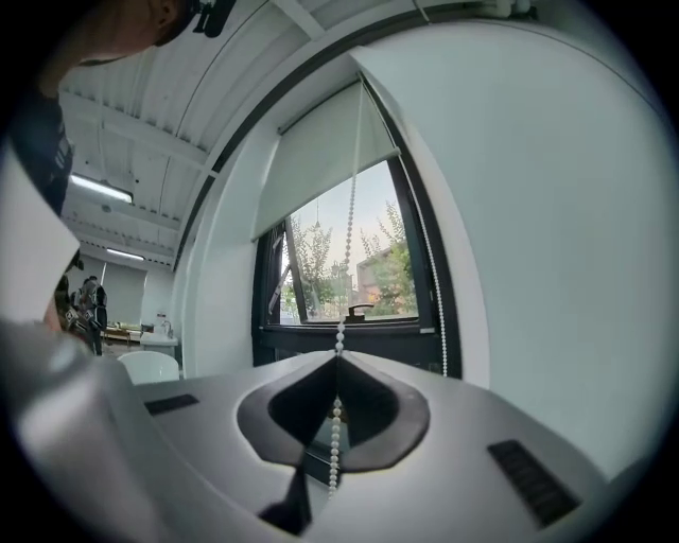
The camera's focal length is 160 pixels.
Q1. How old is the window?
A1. Can't tell from the photo.

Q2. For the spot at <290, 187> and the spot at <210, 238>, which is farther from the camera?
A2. The spot at <290, 187>.

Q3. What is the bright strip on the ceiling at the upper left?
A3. A ceiling light.

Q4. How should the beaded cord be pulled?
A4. Grip it gently and pull straight down with slow, steady motion.

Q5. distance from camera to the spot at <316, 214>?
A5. 80.9 cm.

